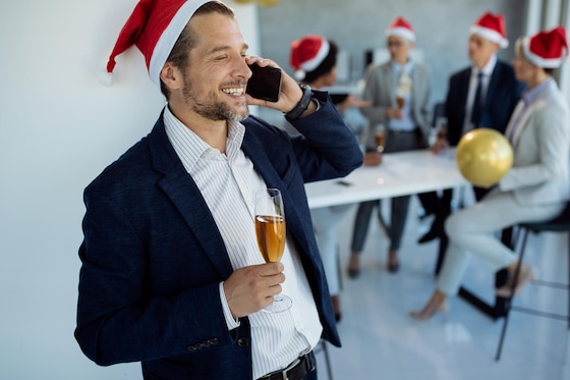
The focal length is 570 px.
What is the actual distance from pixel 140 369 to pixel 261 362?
0.70m

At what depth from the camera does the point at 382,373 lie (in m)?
3.07

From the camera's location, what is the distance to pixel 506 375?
3004 mm

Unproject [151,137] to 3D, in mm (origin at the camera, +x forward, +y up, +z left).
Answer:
(1478, 136, 344)

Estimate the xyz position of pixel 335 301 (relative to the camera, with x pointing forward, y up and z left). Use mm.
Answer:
(3579, -692, -315)

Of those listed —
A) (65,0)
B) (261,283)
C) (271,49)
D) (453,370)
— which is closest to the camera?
(261,283)

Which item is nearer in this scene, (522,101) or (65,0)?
(65,0)

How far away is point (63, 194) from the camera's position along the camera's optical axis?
181 cm

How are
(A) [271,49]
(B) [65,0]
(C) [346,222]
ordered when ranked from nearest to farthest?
(B) [65,0] → (C) [346,222] → (A) [271,49]

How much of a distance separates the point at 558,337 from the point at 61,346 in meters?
2.74

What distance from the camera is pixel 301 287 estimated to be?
167 centimetres

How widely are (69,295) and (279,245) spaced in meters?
0.90

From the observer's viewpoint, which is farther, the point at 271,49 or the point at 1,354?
the point at 271,49

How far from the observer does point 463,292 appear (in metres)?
3.80

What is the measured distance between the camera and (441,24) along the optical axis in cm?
870

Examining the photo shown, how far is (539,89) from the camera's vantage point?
329 cm

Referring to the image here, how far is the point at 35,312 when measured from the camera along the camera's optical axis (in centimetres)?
190

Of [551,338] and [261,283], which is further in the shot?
[551,338]

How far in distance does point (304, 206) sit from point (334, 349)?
1789 mm

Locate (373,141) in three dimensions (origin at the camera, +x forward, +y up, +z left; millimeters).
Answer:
(4389, 376, -678)

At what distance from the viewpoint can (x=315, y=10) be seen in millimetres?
8681

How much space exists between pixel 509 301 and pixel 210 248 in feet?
8.22

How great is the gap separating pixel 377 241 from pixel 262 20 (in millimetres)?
5099
